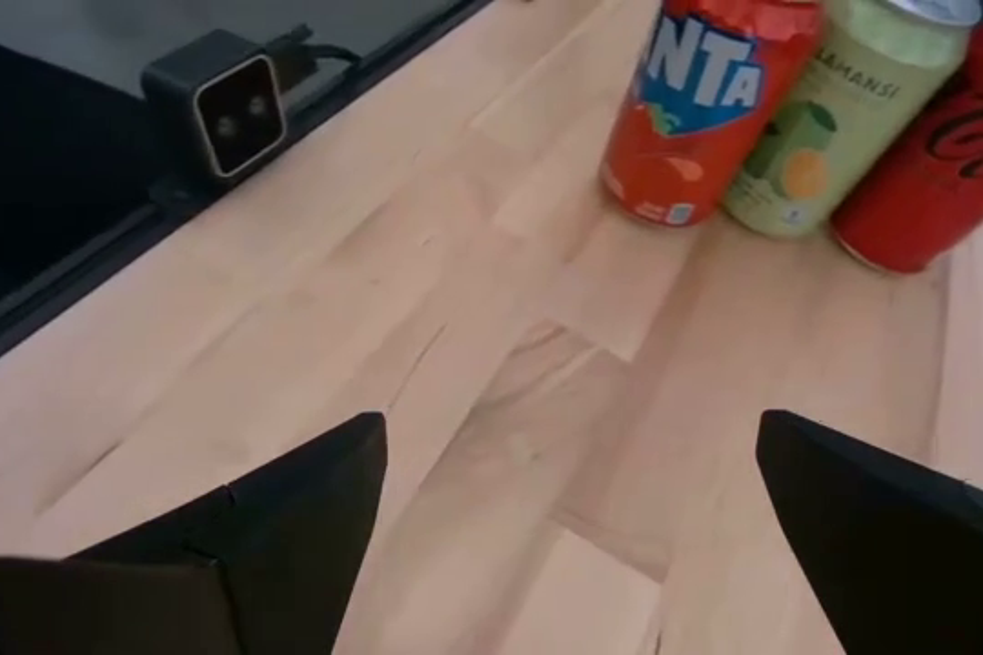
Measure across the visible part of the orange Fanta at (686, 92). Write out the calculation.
True span ≈ 6.1 cm
Endpoints: (635, 71), (765, 124)
Apparent span = √((765 - 635)² + (124 - 71)²) = 140 px
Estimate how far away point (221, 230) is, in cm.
25.7
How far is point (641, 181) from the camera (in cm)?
28.6
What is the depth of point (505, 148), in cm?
32.4
